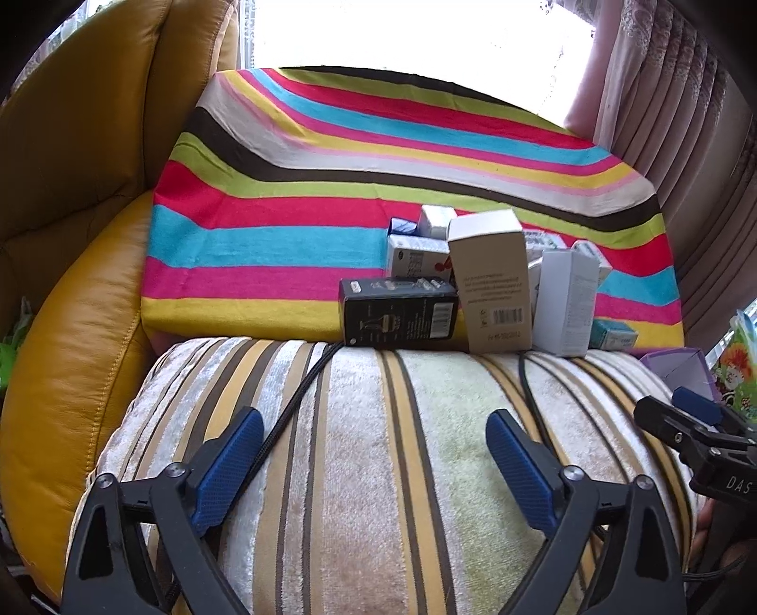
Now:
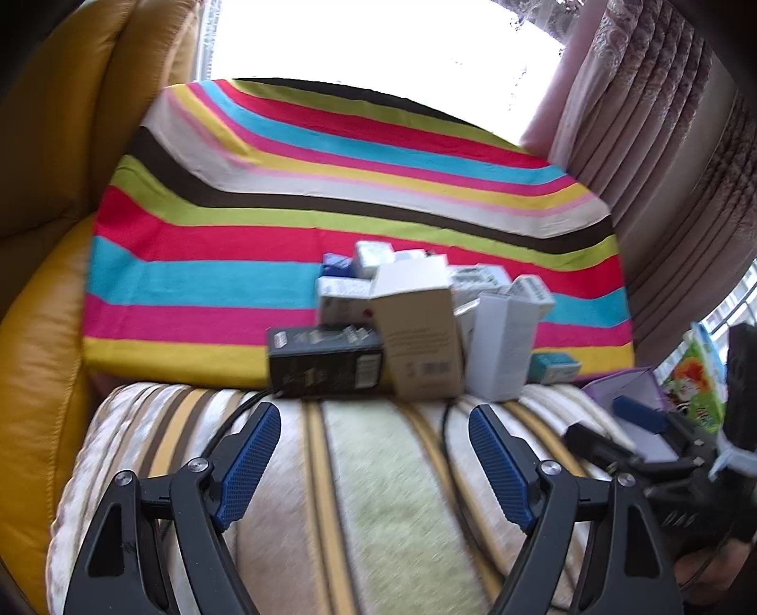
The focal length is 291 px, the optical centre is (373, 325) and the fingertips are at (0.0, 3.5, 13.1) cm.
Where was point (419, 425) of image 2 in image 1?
[495, 371]
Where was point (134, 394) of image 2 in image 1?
[193, 348]
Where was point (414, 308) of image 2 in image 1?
[489, 251]
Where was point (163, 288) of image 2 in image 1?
[227, 251]
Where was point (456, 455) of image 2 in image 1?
[535, 396]
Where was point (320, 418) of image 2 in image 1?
[397, 360]
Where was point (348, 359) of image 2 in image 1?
[424, 305]
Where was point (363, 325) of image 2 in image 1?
[434, 278]
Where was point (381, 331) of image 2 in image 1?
[455, 279]
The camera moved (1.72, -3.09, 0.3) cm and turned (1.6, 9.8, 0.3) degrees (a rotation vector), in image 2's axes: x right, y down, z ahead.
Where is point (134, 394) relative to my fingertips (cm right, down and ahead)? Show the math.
Same point in image 1: (193, 348)
Lens distortion: too large to triangulate
Estimated depth: about 16.2 cm
Right of the camera: about -18.4 cm
Down from the camera: about 5.3 cm
Offset = (right, down, depth) - fingertips = (-18.4, 5.3, 16.2) - (0.0, 3.5, 13.1) = (-18.4, 1.8, 3.1) cm
Would closing now pinch that exact spot? no
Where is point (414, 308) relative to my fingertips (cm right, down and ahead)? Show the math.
Same point in image 1: (489, 251)
Lens distortion: too large to triangulate
Estimated depth: about 17.5 cm
Right of the camera = (x - centre x) * depth / focal length = (414 - 373) * 17.5 / 291 = 2.5 cm
Down from the camera = (y - centre y) * depth / focal length = (308 - 325) * 17.5 / 291 = -1.0 cm
Offset = (right, down, depth) - fingertips = (2.5, -1.0, 17.5) - (0.0, 3.5, 13.1) = (2.5, -4.5, 4.4) cm
Would closing now pinch that exact spot? no
